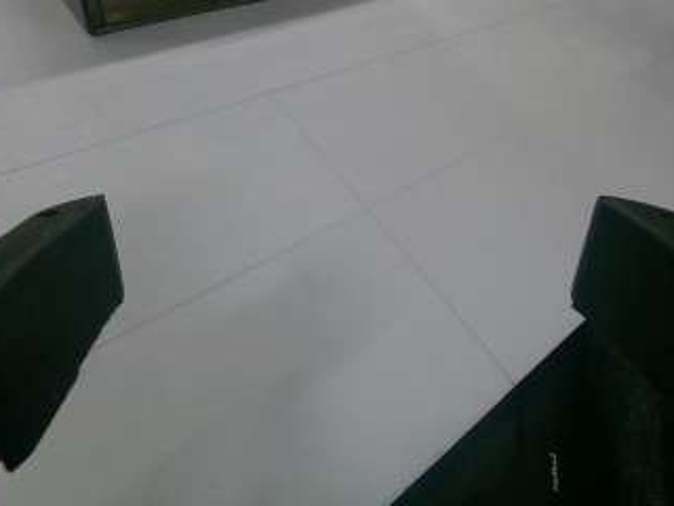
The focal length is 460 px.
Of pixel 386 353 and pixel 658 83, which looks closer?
pixel 386 353

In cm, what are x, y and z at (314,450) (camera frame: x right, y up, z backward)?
(-0.8, -7.1, -16.4)

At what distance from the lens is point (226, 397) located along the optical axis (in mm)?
165

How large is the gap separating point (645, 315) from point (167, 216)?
0.178 m

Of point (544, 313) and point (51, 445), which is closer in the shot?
point (51, 445)

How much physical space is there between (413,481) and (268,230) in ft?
0.389

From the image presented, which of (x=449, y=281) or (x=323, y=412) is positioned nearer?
(x=323, y=412)

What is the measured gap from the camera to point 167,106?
9.22 inches

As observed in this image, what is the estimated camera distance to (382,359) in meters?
0.190

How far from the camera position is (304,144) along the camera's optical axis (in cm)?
24.4

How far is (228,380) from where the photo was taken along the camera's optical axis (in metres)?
0.168

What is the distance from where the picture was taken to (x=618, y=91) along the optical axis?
361mm

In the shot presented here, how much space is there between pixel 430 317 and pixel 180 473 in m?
0.120

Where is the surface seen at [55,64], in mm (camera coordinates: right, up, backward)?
(-147, 99, -230)

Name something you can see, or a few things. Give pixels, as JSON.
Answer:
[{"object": "box", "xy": [156, 9]}]

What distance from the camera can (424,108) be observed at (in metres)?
0.286

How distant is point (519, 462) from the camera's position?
0.194 meters

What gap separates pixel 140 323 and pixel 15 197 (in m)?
0.081
